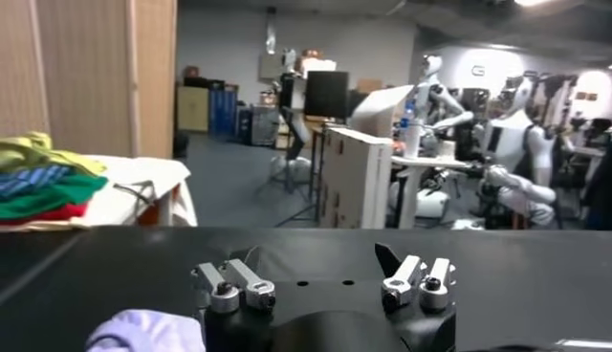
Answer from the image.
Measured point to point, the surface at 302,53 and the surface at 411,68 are 221.2 centimetres apart.
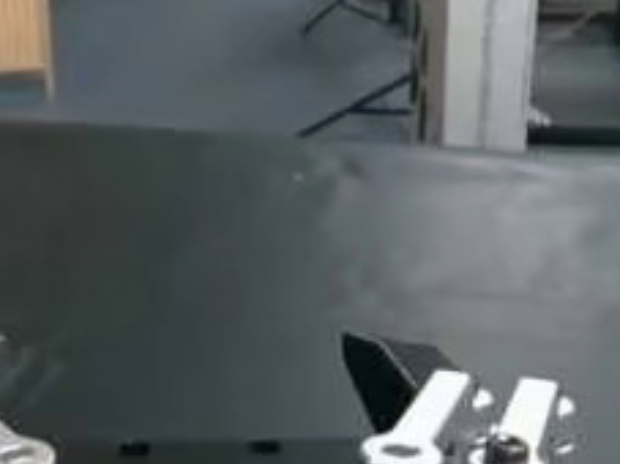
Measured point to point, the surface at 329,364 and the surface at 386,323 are 3.9 centimetres apart.
